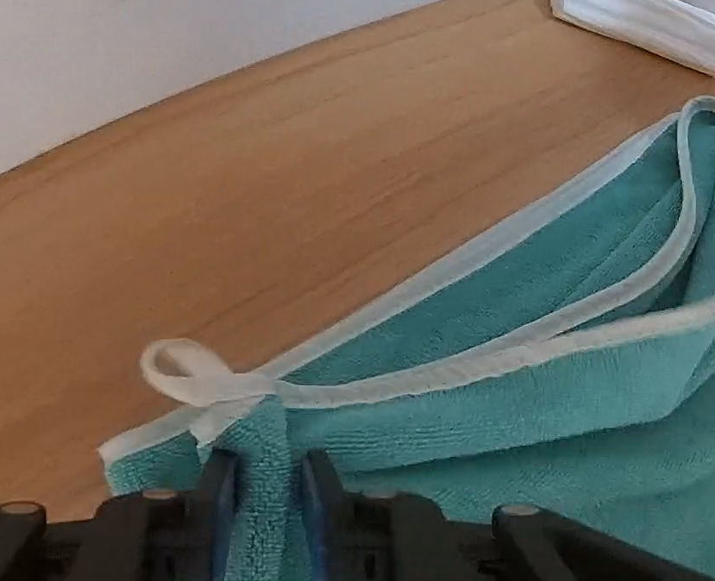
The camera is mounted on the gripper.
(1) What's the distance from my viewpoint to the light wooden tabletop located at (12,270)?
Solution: 21.1cm
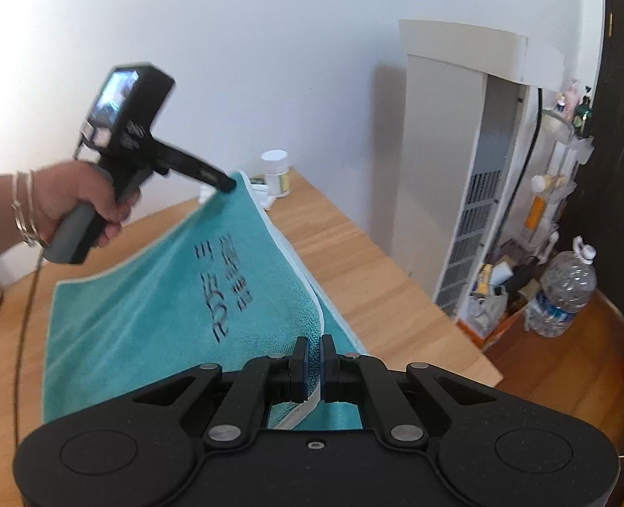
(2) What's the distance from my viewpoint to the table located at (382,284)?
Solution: 35.4cm
